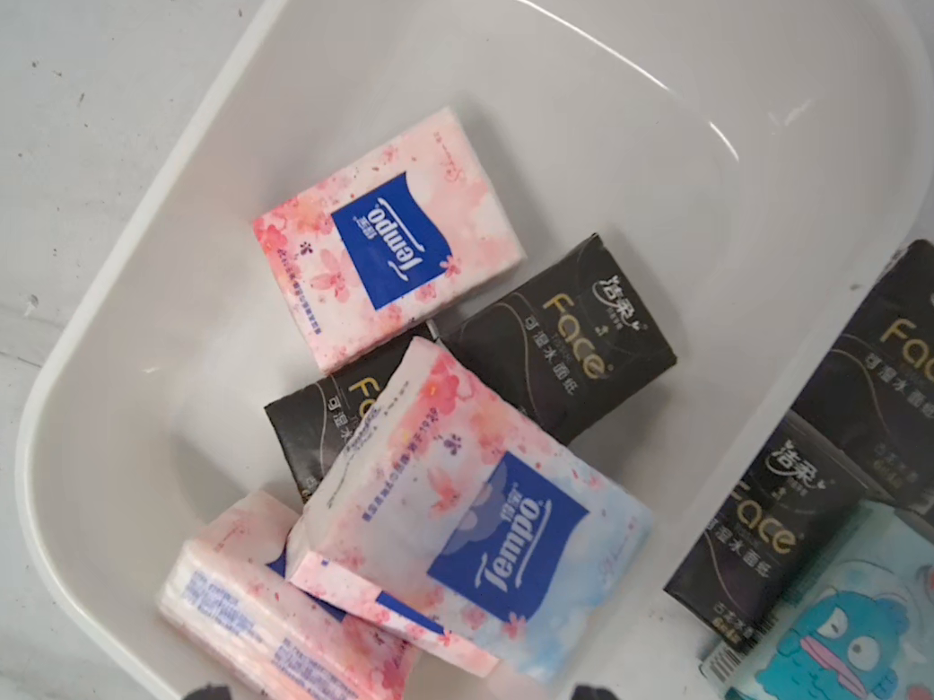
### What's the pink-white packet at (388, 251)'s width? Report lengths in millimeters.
Close to 52 millimeters.

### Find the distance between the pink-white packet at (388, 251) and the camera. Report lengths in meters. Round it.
It's about 0.19 meters away.

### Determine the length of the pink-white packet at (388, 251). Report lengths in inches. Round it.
3 inches end to end.

